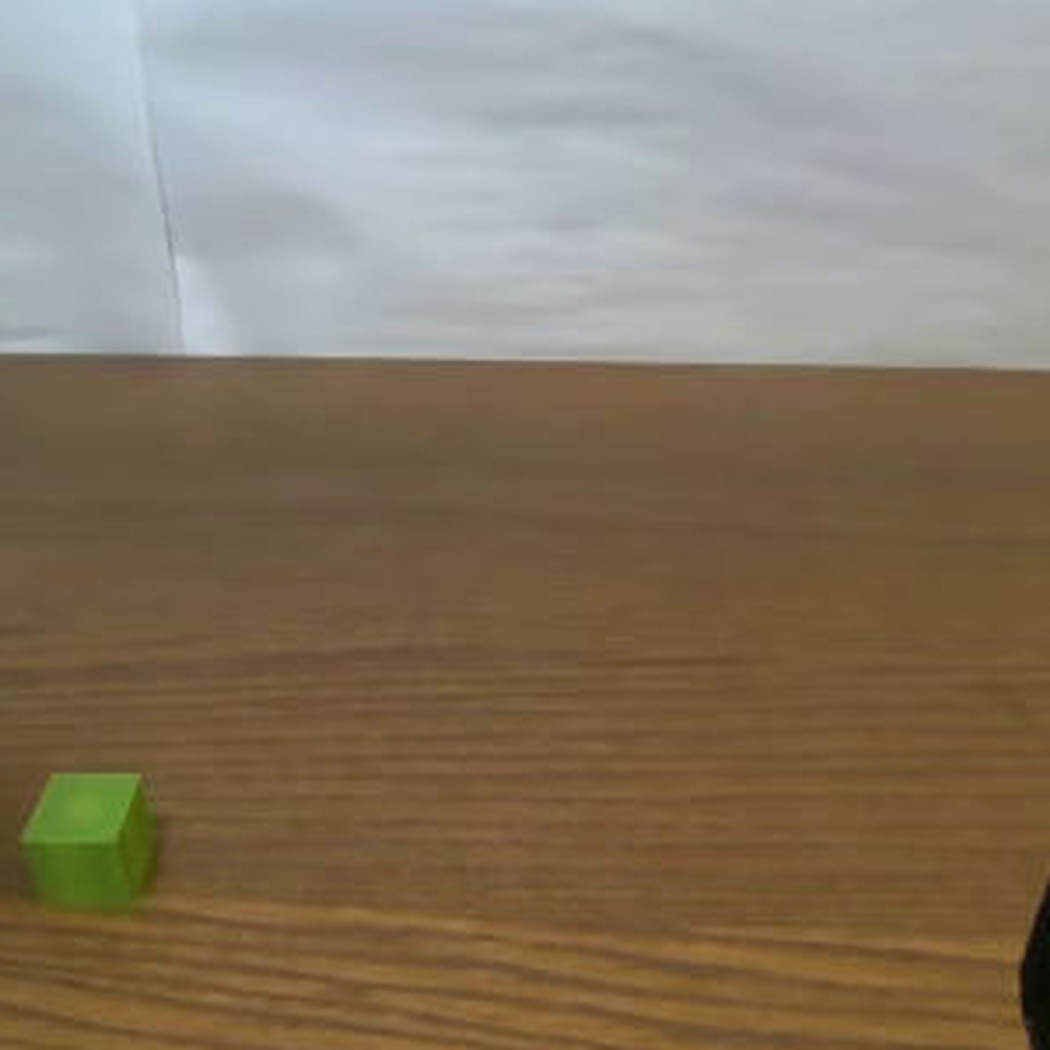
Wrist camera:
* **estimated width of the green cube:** 3.6 centimetres
